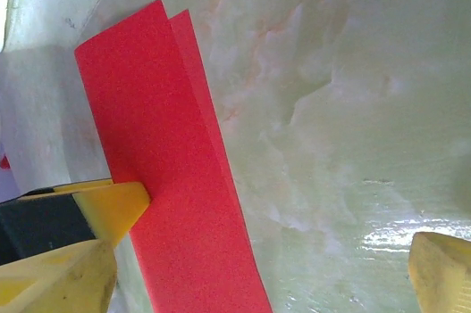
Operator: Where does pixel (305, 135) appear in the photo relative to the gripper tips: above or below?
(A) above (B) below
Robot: (A) above
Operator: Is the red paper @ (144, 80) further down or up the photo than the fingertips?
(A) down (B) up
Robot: (B) up
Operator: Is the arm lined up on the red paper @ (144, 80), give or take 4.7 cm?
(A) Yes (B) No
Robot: (B) No
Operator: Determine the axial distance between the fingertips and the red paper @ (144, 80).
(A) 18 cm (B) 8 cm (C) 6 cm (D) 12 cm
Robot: (D) 12 cm
